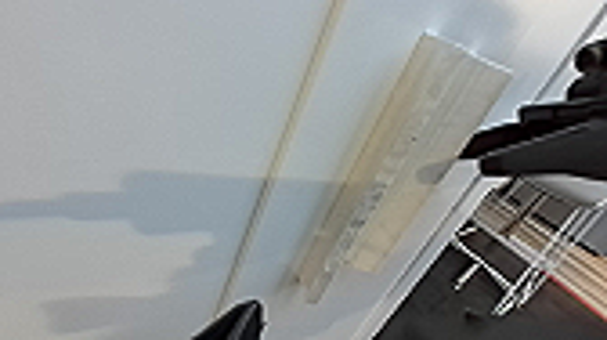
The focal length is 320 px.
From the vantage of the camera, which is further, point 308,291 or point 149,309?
point 308,291

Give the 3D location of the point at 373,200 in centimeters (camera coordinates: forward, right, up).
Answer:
(22.5, 5.2, -1.5)

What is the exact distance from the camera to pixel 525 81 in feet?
1.154

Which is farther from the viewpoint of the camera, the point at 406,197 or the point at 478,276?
the point at 478,276

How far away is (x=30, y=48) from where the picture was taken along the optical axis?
0.097 m

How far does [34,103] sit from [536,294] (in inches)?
105.60

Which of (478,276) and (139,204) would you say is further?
(478,276)

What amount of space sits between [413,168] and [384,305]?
46.2 centimetres

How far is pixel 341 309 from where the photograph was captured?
1.509ft

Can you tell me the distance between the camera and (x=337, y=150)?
0.214 meters

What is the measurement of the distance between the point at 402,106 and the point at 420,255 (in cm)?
42.5

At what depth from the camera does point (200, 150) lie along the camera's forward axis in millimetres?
159

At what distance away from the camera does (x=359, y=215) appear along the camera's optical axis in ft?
0.756

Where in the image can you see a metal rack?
(532, 265)

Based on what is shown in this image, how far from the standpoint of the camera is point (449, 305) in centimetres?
171.5

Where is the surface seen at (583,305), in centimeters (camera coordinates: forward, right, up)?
(217.4, 191.9, -85.7)

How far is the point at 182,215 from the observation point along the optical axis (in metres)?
0.175

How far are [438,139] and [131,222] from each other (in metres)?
0.216
